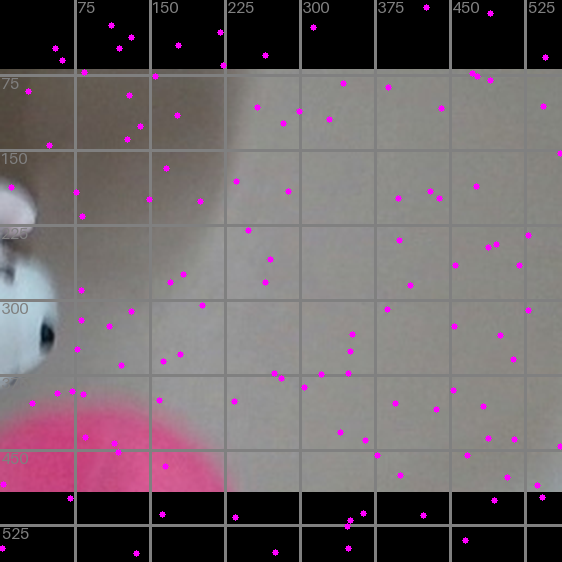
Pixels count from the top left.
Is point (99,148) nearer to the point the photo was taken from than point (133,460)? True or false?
false
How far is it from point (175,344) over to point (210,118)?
0.162 meters
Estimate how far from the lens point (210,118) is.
0.510 meters
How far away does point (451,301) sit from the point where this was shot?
0.581 meters
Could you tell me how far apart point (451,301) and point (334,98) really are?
0.160 meters
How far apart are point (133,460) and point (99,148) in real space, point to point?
0.294 meters
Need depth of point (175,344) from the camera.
0.583 meters
